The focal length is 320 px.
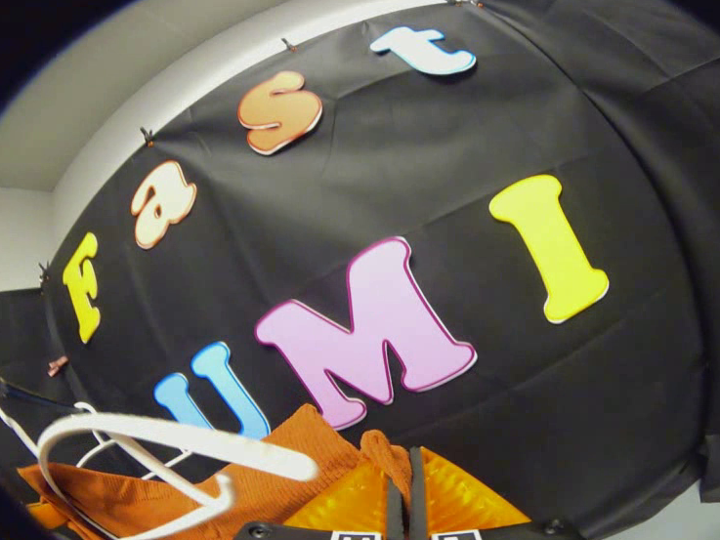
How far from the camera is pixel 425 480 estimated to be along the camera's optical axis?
89 mm

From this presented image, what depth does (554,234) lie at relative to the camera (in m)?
0.49

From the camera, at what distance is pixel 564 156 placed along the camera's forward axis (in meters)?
0.51

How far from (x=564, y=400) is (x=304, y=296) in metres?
0.55

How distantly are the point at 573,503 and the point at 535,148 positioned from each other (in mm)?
960

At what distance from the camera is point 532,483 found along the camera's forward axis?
0.44 meters

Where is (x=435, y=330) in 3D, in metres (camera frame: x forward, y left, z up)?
(0.509, -0.127, -0.116)

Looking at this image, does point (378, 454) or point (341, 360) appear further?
point (341, 360)

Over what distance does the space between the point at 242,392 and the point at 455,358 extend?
1.461 feet

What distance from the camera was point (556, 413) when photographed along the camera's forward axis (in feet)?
1.49

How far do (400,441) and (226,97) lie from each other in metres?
1.05

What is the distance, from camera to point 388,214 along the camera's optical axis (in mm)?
560

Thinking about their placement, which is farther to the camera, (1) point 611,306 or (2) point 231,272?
(2) point 231,272

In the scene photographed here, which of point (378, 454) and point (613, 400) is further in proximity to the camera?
point (613, 400)

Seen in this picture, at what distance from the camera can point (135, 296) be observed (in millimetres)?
661

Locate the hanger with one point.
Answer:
(166,437)

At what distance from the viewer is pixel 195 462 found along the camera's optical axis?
0.62 m

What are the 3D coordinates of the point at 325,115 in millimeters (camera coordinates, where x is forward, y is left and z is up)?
(624, 88, 394)
